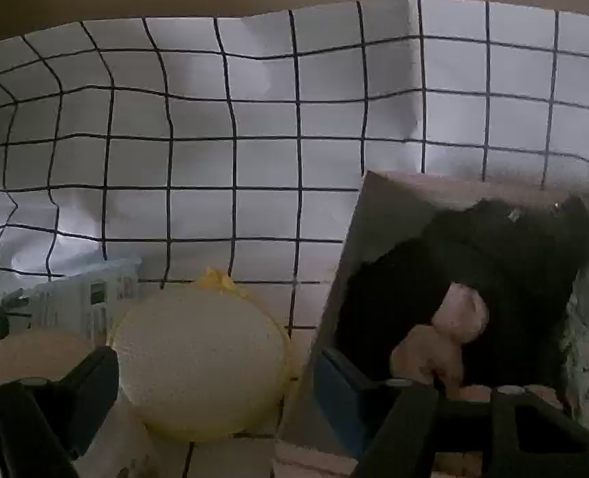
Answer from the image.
Can you measure the surface at 383,128 to the surface at 446,341? approximately 6.6 inches
What depth does the camera see the surface at 387,82 at? approximately 12.9 inches
Length of the straight line joining the surface at 30,80 and the surface at 387,82? approximately 10.1 inches
